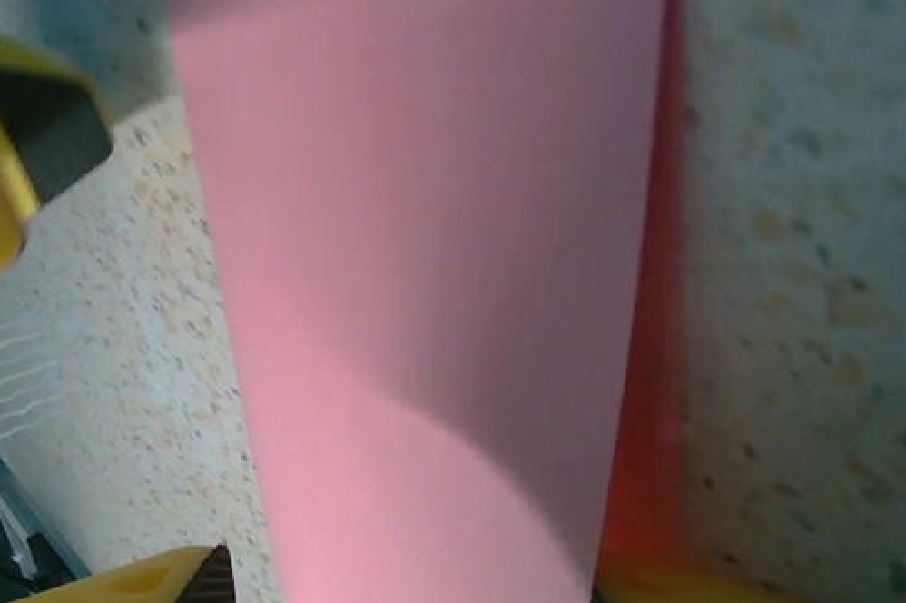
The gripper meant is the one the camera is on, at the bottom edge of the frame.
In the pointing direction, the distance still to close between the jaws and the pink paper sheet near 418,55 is 26 millimeters.
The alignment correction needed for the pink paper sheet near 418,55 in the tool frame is 4 millimeters to the right and 62 millimeters up.
